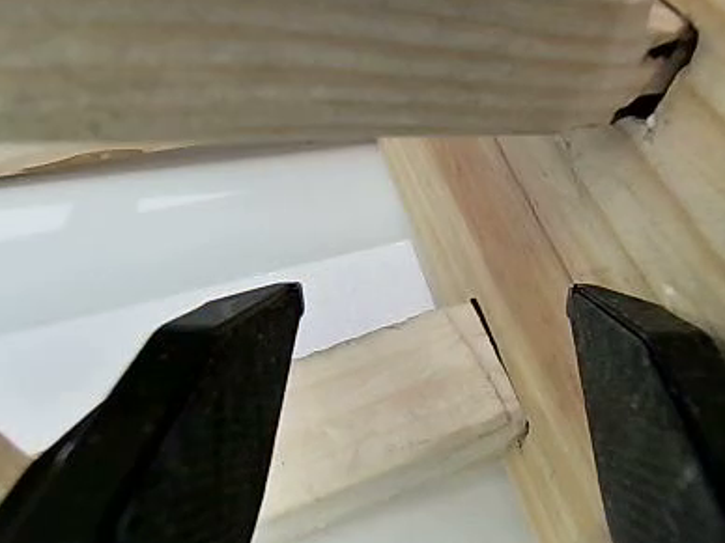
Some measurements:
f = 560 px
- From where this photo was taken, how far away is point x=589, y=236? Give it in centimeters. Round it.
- 10 cm.
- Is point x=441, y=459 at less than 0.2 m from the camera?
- Yes.
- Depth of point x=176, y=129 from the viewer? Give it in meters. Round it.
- 0.06 m.
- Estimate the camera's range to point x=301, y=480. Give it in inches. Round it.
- 5 in.
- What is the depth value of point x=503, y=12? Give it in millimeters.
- 62 mm.
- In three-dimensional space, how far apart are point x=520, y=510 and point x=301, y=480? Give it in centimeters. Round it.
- 6 cm.
